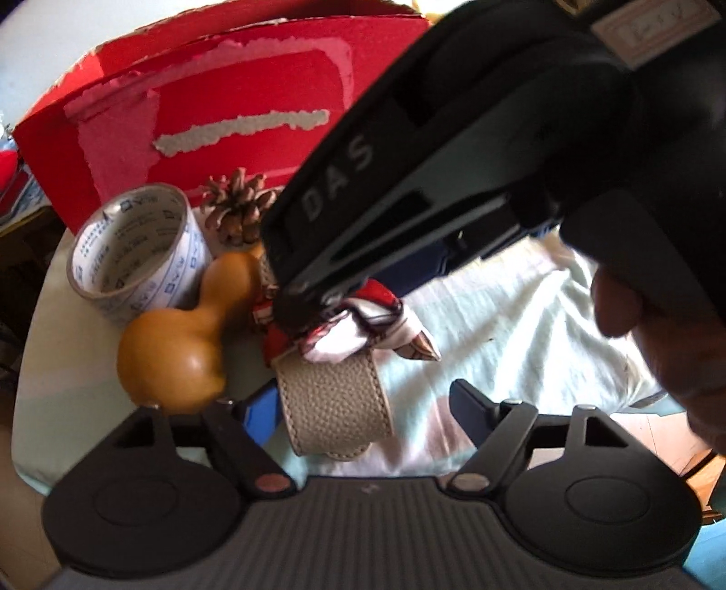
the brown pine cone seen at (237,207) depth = 0.20 metres
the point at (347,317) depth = 0.13 metres
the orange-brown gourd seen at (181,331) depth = 0.14 metres
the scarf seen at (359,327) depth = 0.13 metres
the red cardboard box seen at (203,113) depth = 0.17 metres
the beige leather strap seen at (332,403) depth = 0.13 metres
